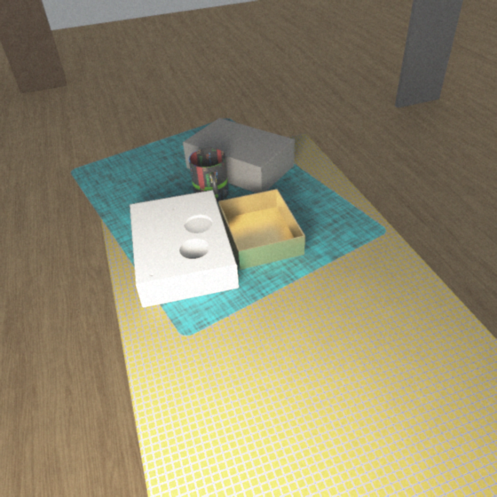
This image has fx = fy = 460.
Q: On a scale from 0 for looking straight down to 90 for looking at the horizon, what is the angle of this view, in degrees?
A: 48
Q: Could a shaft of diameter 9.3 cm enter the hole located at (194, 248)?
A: No
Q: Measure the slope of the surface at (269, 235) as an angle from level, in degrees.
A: 0
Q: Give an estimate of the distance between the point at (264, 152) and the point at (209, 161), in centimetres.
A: 11.6
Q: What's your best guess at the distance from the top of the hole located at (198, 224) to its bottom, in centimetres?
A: 0.4
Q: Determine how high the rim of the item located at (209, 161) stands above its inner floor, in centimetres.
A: 8.2
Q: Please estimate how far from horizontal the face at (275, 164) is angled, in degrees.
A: 90
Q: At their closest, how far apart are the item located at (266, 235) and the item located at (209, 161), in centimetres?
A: 2.6
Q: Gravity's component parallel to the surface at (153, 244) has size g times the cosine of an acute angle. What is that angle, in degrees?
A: 90
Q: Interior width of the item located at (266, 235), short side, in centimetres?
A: 11.4
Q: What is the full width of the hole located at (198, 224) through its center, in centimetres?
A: 5.0
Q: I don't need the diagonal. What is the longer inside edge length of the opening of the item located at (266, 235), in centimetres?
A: 14.4
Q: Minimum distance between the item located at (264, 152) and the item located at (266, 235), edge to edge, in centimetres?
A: 4.9
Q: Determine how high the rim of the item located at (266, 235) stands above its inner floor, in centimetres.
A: 4.1
